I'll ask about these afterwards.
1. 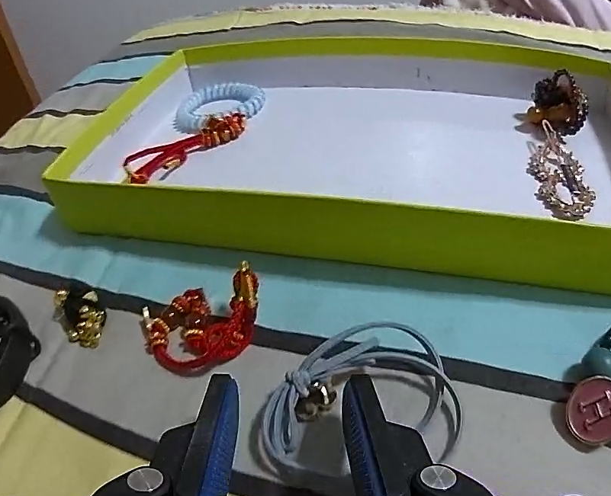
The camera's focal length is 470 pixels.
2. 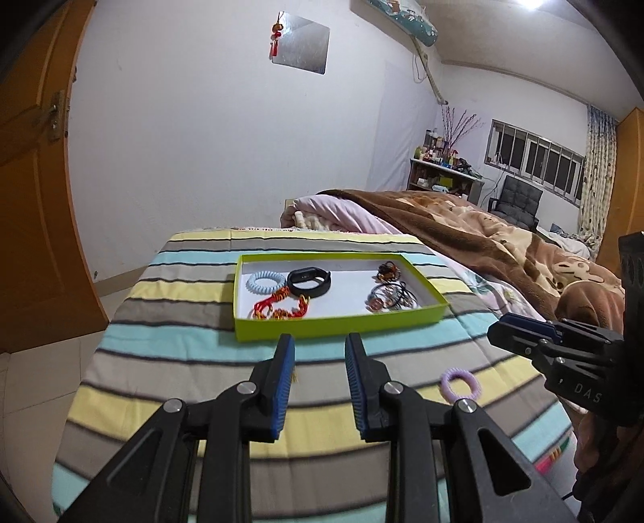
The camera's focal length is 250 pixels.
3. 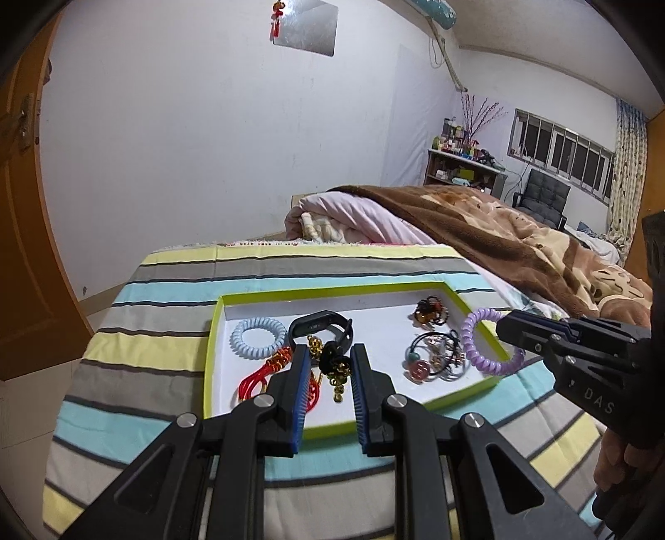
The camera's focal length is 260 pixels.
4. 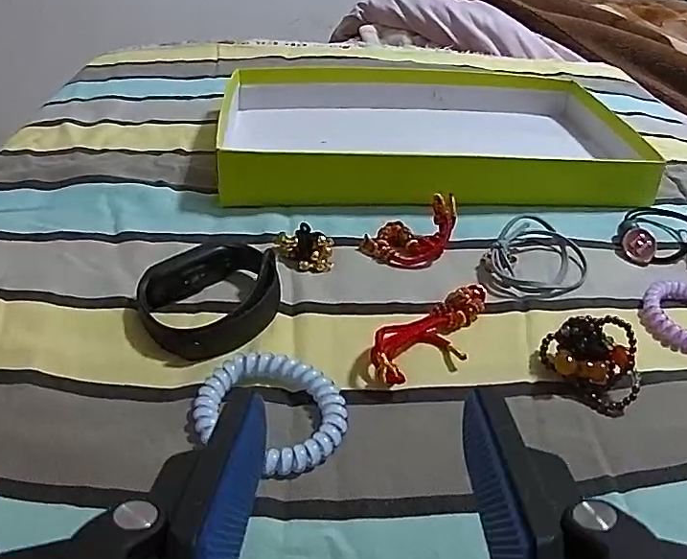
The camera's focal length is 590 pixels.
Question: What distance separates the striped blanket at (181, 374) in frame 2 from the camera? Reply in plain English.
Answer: Looks like 0.207 metres.

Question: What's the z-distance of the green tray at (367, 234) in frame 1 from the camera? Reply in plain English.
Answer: That's 0.160 metres.

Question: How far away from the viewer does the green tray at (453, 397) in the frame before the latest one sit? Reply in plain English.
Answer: Somewhere near 0.184 metres.

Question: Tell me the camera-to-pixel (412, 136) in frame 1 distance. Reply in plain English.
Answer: Maybe 0.230 metres.

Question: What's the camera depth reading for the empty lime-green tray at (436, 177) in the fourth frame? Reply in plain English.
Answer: I'd say 0.323 metres.

